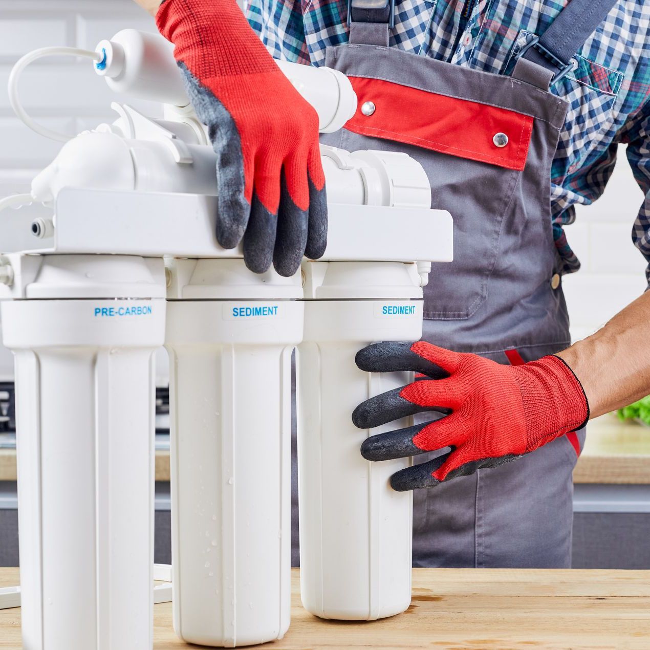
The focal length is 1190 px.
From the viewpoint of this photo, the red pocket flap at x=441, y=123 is 1219 mm away.
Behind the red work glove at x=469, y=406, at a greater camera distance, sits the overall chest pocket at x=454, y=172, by 205 mm.
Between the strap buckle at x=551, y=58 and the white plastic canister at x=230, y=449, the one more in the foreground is the white plastic canister.
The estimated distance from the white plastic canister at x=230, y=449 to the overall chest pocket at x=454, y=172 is 458 mm.
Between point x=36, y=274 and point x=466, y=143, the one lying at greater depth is point x=466, y=143.
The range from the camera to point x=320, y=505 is 984 mm.
